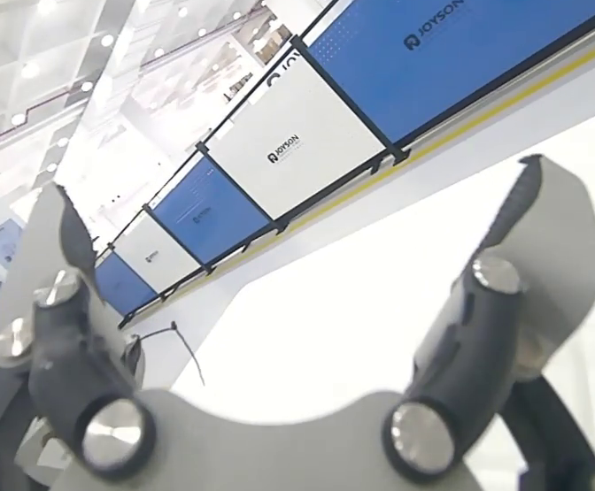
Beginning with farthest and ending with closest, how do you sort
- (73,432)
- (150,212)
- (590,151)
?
(150,212) > (590,151) > (73,432)

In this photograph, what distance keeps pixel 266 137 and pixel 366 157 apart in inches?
28.98

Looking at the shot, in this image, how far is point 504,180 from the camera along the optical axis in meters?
0.476

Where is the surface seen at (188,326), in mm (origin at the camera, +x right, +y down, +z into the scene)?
(-827, 581, 3238)

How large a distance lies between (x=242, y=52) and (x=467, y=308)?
635.0 cm

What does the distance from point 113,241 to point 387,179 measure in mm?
3197

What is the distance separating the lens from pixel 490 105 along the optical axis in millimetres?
2122

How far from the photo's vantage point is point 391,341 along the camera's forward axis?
43.9 centimetres

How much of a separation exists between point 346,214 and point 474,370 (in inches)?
100.14

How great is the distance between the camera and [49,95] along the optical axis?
5.576m

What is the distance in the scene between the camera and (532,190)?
0.091 metres

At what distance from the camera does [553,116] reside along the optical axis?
164.9cm

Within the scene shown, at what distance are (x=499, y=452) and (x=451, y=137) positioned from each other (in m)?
2.242

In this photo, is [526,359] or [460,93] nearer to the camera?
[526,359]

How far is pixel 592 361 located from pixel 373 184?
239.3cm

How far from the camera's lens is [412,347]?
1.349 ft

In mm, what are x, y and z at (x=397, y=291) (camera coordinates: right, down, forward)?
(119, 45, 487)

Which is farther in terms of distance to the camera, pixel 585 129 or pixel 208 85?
pixel 208 85

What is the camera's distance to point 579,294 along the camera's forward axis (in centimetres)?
8.2

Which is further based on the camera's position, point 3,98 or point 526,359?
point 3,98

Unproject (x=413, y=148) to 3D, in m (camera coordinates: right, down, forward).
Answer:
(0.761, -0.647, 2.508)

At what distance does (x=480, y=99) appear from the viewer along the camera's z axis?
2.175 meters

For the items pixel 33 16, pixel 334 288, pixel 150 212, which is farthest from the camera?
pixel 33 16
